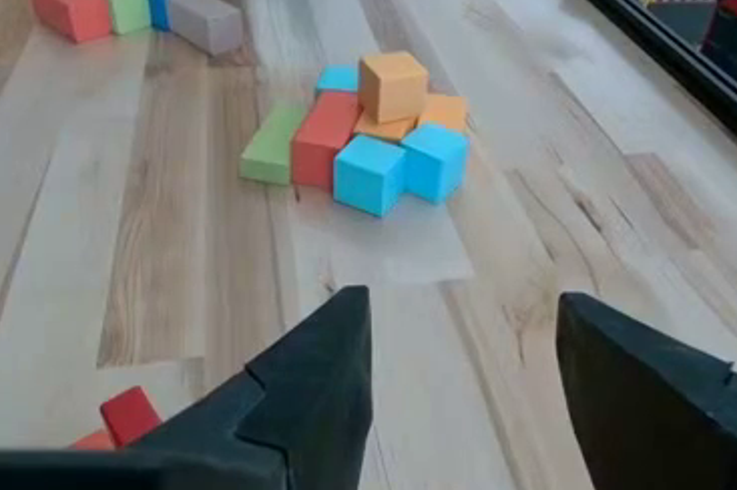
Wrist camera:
Input: tcp to the orange cube located at 392,85 along the approach axis, how far
(a) 26.6 cm (b) 45.6 cm (c) 15.6 cm (d) 9.1 cm
Output: (a)
Input: Quick one: is the orange cube located at 392,85 leftward of the tool tip?
(a) No (b) Yes
Output: (b)
